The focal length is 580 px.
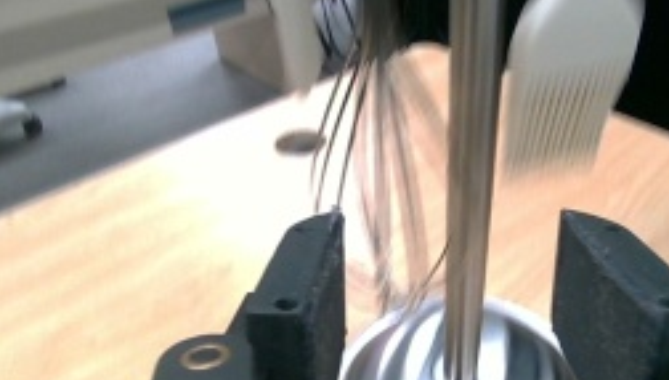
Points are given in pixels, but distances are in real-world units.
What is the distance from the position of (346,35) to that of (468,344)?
1.79 m

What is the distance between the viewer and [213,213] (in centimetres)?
47.5

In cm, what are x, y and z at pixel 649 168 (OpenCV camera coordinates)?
(27.0, -1.8, 47.1)

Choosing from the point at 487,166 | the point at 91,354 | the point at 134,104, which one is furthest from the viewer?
the point at 134,104

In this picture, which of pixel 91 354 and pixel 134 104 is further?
pixel 134 104

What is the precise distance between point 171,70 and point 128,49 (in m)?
0.67

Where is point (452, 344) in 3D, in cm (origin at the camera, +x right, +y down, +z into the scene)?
(6.0, 7.8, 28.3)

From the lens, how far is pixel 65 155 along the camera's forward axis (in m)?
1.69

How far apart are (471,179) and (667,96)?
0.96m

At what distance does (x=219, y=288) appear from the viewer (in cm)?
40.5

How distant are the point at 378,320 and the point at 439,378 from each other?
0.06m

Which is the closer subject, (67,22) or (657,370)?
(657,370)

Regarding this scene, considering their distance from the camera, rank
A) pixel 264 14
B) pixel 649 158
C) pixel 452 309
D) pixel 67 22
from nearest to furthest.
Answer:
pixel 452 309 < pixel 649 158 < pixel 67 22 < pixel 264 14

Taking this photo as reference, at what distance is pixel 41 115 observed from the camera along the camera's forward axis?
1.90m

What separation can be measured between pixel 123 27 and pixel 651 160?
1243 millimetres

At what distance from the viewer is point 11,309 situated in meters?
0.41

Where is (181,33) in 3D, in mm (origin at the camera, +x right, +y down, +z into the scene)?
(-371, -384, 1495)

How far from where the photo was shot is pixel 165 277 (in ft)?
1.37

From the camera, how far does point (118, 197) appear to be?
19.91 inches

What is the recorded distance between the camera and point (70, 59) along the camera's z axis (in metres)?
1.37

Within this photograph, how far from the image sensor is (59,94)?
2004mm

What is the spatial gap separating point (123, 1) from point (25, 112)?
0.59 meters

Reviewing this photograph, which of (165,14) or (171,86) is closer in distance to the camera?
(165,14)
